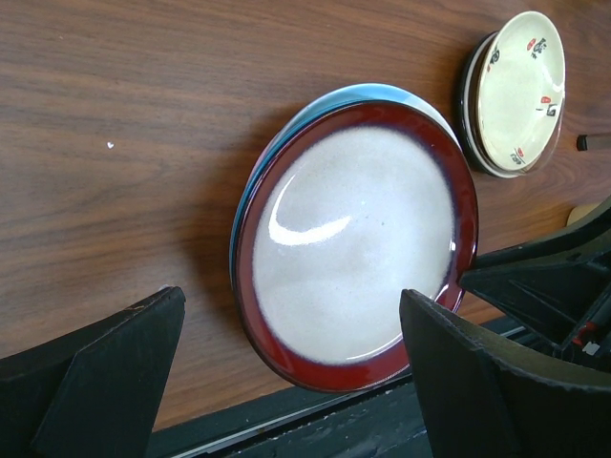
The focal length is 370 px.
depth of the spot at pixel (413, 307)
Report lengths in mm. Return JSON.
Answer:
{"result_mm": 127}
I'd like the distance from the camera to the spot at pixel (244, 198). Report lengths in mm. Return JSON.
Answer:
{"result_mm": 216}
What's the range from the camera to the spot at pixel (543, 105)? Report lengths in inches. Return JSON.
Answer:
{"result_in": 16.3}
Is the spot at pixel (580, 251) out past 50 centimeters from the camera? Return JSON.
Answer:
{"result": false}
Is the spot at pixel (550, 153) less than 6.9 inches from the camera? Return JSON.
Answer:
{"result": false}
